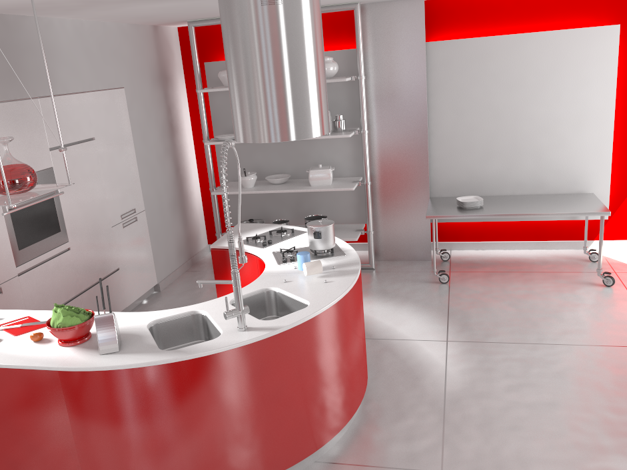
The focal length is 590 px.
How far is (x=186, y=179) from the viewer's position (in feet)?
21.9

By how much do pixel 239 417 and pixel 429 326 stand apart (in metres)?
2.29

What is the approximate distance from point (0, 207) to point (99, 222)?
1.12 m

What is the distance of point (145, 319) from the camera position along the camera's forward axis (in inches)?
123

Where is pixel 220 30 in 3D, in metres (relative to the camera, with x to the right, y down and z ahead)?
(-1.01, -2.21, 6.41)

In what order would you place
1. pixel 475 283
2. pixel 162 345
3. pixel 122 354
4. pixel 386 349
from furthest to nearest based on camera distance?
pixel 475 283 → pixel 386 349 → pixel 162 345 → pixel 122 354

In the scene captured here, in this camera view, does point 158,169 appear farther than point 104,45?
Yes

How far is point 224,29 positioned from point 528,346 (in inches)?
120

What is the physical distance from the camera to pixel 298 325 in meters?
2.96

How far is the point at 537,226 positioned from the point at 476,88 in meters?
1.63

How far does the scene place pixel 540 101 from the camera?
5607mm

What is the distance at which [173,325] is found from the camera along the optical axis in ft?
10.4

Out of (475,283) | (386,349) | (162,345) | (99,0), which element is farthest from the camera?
(475,283)

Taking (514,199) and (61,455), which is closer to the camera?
(61,455)

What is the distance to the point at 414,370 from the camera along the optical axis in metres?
4.11

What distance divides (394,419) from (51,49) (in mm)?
3657

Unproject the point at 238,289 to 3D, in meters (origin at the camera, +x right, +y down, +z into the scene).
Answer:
(-0.36, 0.26, 2.84)

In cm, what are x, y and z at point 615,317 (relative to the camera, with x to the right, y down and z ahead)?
(236, 65, 463)

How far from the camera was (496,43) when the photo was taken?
5546 mm

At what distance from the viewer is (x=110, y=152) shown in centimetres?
522

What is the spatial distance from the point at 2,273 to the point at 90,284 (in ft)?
3.20

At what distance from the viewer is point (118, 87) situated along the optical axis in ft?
17.6

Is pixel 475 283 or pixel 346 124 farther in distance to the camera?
pixel 346 124
